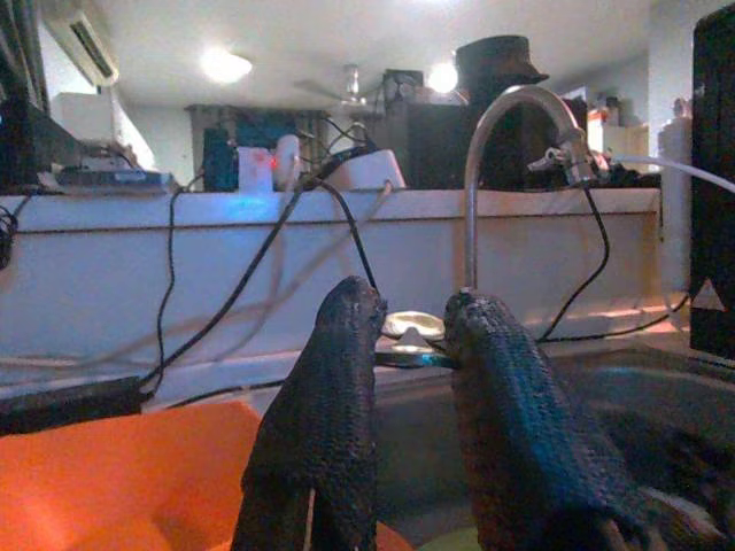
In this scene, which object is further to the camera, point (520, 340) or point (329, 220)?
point (329, 220)

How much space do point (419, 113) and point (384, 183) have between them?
21.9 centimetres

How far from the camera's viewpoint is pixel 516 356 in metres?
0.072

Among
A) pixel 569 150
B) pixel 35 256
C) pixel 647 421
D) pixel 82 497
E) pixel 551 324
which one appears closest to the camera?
pixel 82 497

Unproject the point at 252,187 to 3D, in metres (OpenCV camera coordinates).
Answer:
(-0.156, -0.113, 0.594)

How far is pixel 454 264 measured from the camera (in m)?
0.646

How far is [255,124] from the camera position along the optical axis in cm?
60.5

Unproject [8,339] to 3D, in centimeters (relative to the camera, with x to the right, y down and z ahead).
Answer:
(-38.6, 6.7, 48.6)

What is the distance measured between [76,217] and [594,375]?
0.647m

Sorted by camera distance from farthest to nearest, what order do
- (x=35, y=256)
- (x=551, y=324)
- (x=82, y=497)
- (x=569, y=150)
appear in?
(x=551, y=324), (x=35, y=256), (x=569, y=150), (x=82, y=497)

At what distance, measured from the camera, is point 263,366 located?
0.572 meters

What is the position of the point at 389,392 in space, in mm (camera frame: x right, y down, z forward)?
(19, 136, 544)

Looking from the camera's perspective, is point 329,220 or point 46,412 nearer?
point 46,412

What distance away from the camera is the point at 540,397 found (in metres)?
0.064

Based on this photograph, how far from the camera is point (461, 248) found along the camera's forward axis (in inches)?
25.50

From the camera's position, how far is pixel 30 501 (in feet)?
0.897

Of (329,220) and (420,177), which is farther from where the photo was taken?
(420,177)

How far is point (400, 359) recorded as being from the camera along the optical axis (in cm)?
9.7

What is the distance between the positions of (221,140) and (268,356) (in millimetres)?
281

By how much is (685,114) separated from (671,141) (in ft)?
0.142

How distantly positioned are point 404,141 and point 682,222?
1.336 ft

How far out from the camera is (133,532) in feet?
0.931

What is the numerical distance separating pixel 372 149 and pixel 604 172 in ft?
0.880
